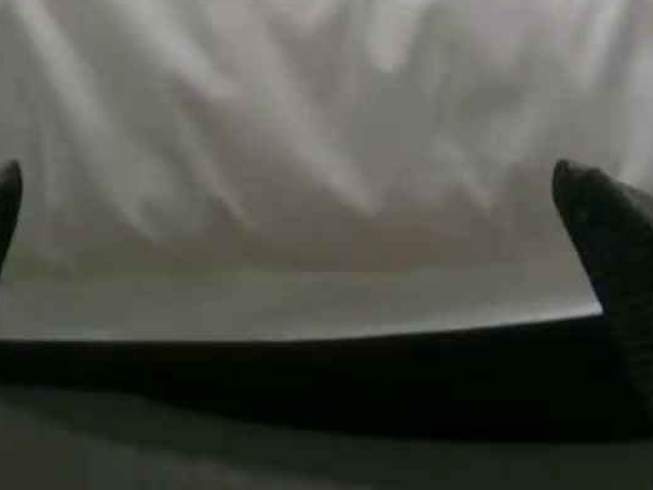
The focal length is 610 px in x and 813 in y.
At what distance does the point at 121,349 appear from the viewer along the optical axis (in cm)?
39.9

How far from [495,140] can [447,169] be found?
27 millimetres

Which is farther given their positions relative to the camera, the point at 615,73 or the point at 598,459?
the point at 598,459

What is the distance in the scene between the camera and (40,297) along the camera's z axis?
1.211 ft

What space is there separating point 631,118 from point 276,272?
0.660 feet

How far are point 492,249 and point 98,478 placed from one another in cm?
34.0

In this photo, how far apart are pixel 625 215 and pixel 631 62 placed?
26.5 cm

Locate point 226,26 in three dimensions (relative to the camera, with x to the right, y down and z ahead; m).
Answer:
(-0.053, -0.087, 0.312)

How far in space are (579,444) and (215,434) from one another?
27.7 centimetres

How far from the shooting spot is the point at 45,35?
0.305 m

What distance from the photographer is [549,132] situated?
34.1 centimetres

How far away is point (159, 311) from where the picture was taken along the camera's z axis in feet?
1.239

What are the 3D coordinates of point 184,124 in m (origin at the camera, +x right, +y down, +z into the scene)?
(-0.078, -0.049, 0.323)

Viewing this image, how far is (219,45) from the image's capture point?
313 millimetres

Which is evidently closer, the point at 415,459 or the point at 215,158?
the point at 215,158

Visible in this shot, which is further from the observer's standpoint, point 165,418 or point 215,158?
point 165,418

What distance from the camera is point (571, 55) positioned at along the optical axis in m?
0.334

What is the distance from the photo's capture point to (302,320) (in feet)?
1.240

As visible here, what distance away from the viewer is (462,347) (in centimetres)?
42.0

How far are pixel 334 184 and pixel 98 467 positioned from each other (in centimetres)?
29.2

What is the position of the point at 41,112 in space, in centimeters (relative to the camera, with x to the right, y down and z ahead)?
(-15.9, -5.5, 31.7)
